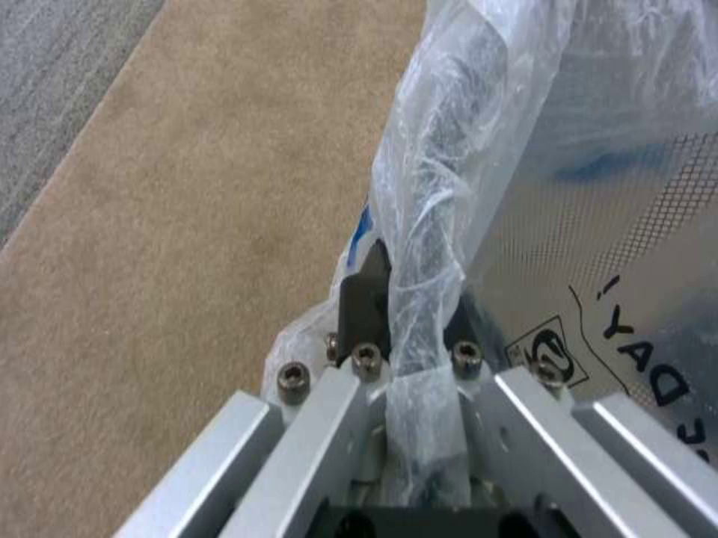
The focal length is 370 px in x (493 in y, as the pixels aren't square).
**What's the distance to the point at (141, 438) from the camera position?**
Approx. 349 mm

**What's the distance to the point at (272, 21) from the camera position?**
Approx. 595 mm

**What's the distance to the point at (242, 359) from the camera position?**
Approx. 387 mm

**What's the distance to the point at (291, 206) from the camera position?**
Approx. 465 mm

